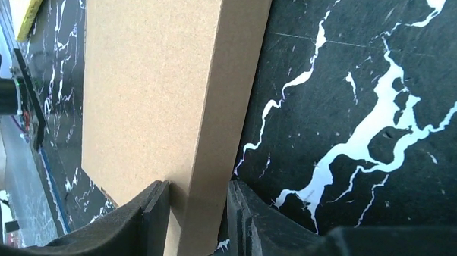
Input: Along the direction of approach, how far does the thin brown corrugated-cardboard paper box @ x=174, y=35 lie ahead of the tips?
A. 0.012 metres
B. 0.042 metres
C. 0.006 metres
D. 0.022 metres
Output: B
Input: For the thin brown corrugated-cardboard paper box @ x=174, y=35, what's the left/right correction for the gripper?
Output: 0.009 metres to the left
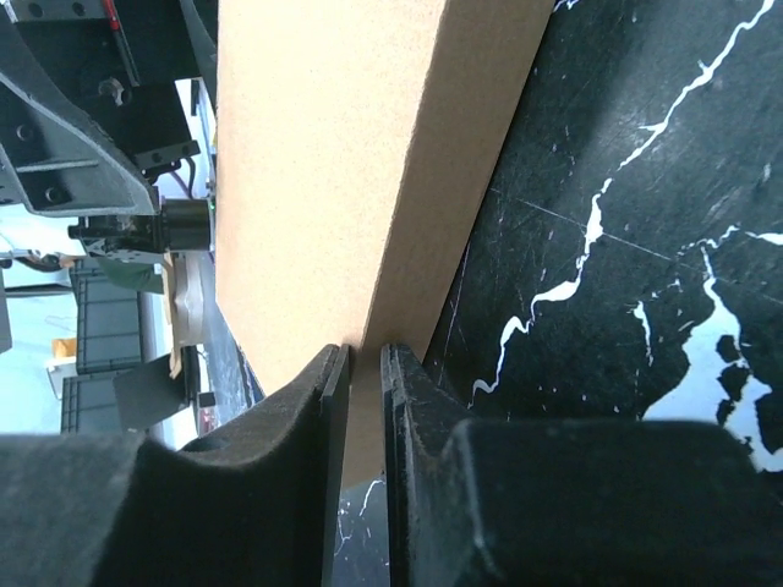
Input: Along the direction of approach, how far does the thin brown corrugated-cardboard paper box @ x=365, y=113 lie ahead of the tips?
A. 0.027 metres
B. 0.013 metres
Output: A
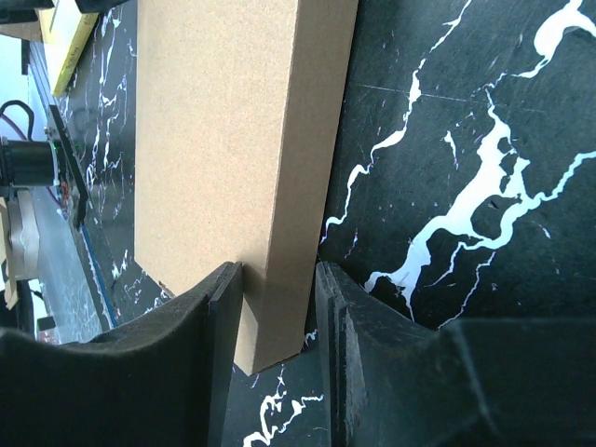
Input: Along the direction of approach, how far does the thin brown corrugated-cardboard paper box @ x=240, y=83 lie ahead of the tips?
A. 0.013 metres
B. 0.046 metres
C. 0.086 metres
D. 0.024 metres
Output: B
